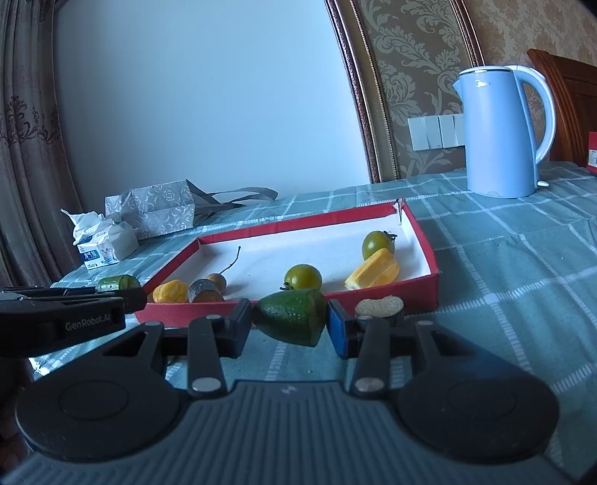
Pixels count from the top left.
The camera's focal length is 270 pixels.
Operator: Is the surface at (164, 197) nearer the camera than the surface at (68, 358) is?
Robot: No
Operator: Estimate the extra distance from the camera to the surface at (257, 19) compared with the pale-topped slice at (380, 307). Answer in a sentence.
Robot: Depth-wise, the surface at (257, 19) exceeds the pale-topped slice at (380, 307) by 18.7 inches.
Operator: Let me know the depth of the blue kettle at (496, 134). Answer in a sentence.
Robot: Looking through the camera, the blue kettle at (496, 134) is about 13.7 inches away.
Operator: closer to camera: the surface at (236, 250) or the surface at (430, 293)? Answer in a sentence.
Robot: Of the two, the surface at (236, 250) and the surface at (430, 293), the one nearest the camera is the surface at (430, 293).
